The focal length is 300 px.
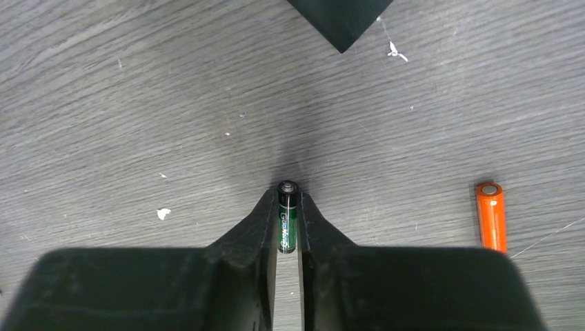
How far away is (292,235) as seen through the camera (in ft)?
0.499

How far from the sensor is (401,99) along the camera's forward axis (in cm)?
11.8

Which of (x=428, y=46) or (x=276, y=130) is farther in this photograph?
(x=276, y=130)

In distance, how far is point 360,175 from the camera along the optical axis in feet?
0.457

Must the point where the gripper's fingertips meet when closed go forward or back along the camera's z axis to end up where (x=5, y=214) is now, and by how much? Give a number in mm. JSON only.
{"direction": "forward", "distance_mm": 31}

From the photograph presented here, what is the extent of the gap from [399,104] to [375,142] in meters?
0.019

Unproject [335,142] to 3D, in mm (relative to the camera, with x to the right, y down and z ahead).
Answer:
(18, -11, 131)

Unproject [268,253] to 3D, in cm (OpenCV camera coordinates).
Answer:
(-0.8, 2.7, 9.2)

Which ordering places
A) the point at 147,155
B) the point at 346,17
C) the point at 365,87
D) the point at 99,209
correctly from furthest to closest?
the point at 99,209, the point at 147,155, the point at 365,87, the point at 346,17

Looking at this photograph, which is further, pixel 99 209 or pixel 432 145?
pixel 99 209

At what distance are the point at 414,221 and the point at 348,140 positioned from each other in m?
0.059

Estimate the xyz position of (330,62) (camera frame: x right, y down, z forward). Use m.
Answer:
(0.014, -0.039, 0.113)

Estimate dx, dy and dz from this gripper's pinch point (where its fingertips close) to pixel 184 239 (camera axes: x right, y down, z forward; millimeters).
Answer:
(-62, 27, 27)

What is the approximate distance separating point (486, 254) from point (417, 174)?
0.107 m

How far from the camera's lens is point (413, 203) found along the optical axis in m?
0.145

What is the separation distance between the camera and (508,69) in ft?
0.353

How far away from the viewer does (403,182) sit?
139 mm

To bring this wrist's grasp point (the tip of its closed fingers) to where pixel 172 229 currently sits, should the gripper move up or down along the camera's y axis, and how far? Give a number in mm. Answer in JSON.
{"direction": "down", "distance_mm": 20}

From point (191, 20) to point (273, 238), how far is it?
87mm

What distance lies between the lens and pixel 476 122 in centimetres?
11.9

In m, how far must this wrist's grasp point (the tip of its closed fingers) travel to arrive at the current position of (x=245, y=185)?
0.022

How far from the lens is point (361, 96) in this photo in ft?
0.389

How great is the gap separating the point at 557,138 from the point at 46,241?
28.3 cm

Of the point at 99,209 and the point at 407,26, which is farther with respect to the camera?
the point at 99,209

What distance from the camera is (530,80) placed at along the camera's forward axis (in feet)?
0.357

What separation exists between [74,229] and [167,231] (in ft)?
0.205

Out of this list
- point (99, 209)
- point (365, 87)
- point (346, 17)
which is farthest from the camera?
point (99, 209)
